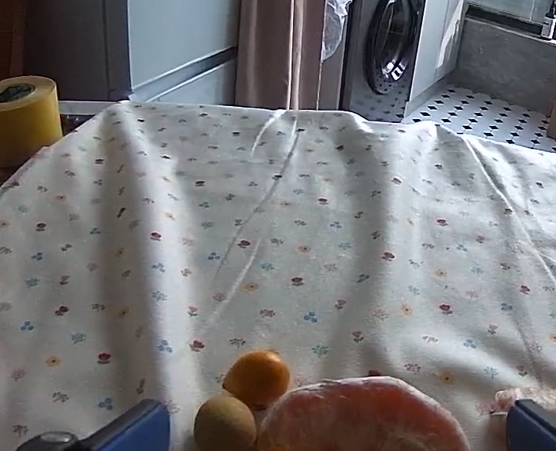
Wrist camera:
Which is the more faraway one, the spot at (226, 359) or the spot at (102, 222)?
spot at (102, 222)

The spot at (215, 140) nearer to the lens than the spot at (211, 293)? Reply YES or NO.
NO

Measure how far the spot at (102, 222) and the spot at (234, 130) are from each other. [inches] Leave out the unit.
6.5

Tell me how far into the scene the spot at (440, 323) sits, measured from the camera. [inches] Leave out the unit.
11.9

What's the camera depth reading for the spot at (234, 130), in inches? Leave out the unit.
19.1

Compute the depth of the spot at (476, 27) in camera coordinates. [inches] Leave out the unit.
101.0

Find the real distance, not the image one, between the spot at (476, 27) and the spot at (215, 140). [inches] Leave out the unit.
98.2

